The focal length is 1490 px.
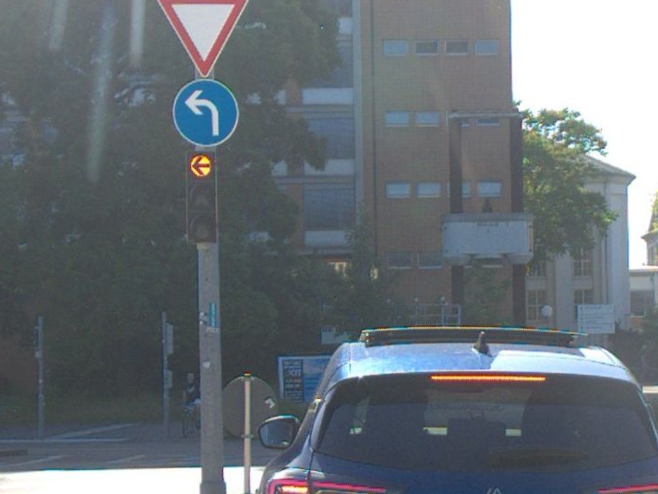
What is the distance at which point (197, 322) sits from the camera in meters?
53.2

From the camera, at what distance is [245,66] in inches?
2178

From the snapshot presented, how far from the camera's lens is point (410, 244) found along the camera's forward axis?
79647 millimetres

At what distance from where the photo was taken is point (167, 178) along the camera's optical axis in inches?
2083

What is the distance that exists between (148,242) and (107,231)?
1532mm

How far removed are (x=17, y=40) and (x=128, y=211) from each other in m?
6.92

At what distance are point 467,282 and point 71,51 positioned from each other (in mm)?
19891

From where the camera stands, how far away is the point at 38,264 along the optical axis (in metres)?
51.0

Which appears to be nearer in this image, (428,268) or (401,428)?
(401,428)

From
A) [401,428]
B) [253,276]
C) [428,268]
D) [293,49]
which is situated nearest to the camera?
[401,428]

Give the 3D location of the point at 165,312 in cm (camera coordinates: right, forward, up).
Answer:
(-573, 5323, -223)

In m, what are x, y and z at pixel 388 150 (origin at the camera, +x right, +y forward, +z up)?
(3.19, 80.10, 4.93)

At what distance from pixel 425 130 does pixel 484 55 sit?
16.4ft

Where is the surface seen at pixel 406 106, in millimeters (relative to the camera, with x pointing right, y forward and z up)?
(4155, 80184, 7109)

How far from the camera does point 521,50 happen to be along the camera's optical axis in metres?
79.9

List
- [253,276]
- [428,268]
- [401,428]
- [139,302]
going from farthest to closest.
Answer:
[428,268] > [253,276] > [139,302] > [401,428]

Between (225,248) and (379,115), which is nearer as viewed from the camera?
(225,248)

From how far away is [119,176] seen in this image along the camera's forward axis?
170ft

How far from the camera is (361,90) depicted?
80.3 m

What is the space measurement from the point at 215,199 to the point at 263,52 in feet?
17.8

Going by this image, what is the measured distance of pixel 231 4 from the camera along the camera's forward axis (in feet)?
46.3

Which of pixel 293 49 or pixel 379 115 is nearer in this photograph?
pixel 293 49

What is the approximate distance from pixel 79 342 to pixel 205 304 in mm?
5827
